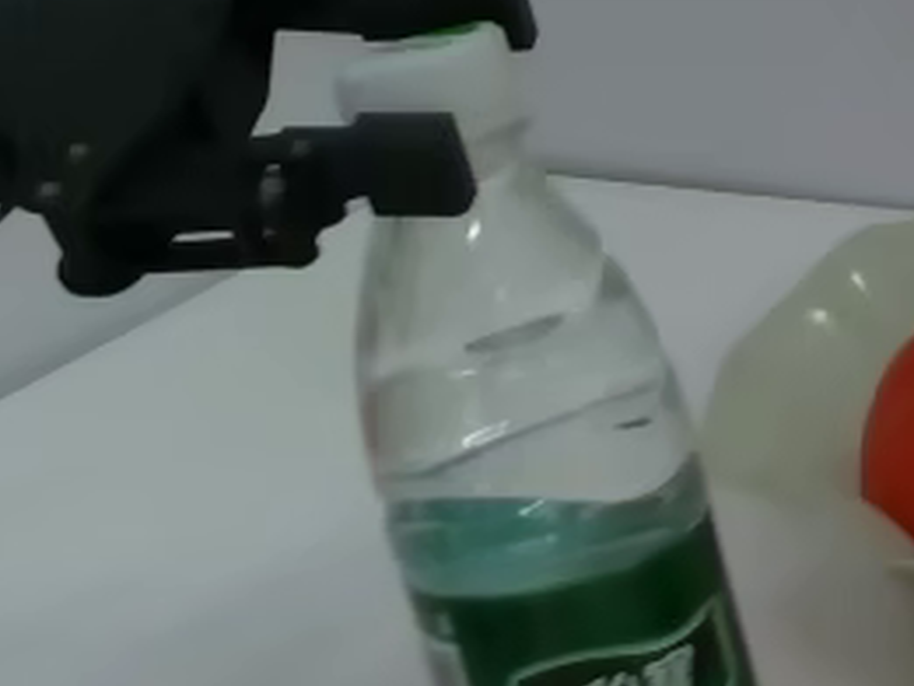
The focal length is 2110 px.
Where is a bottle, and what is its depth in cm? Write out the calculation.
Position in the image: (530, 453)
Edge pixels: (399, 559), (701, 480)
Size in the image = √((701 - 399)² + (559 - 480)²) = 312 px
Physical size ≈ 5.6 cm
Depth = focal length × physical size / size in the image = 2110 × 5.6 / 312 = 37.9 cm
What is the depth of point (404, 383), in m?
0.379
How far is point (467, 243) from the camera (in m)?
0.370
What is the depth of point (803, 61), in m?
0.752
